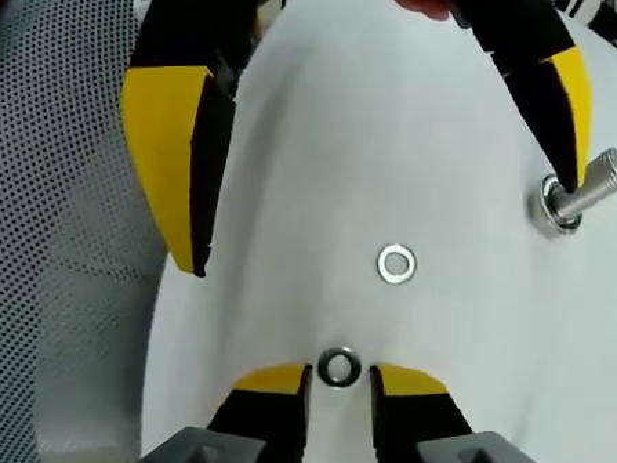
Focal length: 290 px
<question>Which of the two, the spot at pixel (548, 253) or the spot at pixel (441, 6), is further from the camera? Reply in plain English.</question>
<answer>Of the pair the spot at pixel (548, 253) and the spot at pixel (441, 6), the one farther out is the spot at pixel (548, 253).</answer>
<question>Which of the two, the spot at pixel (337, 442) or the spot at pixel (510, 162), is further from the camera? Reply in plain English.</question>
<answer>Of the pair the spot at pixel (337, 442) and the spot at pixel (510, 162), the one farther out is the spot at pixel (510, 162).</answer>
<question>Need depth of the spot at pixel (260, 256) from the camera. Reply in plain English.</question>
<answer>The spot at pixel (260, 256) sits 139 millimetres from the camera.</answer>
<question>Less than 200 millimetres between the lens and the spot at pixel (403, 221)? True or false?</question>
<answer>True.</answer>
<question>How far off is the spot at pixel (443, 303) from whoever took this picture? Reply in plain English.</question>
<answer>The spot at pixel (443, 303) sits 124 millimetres from the camera.</answer>
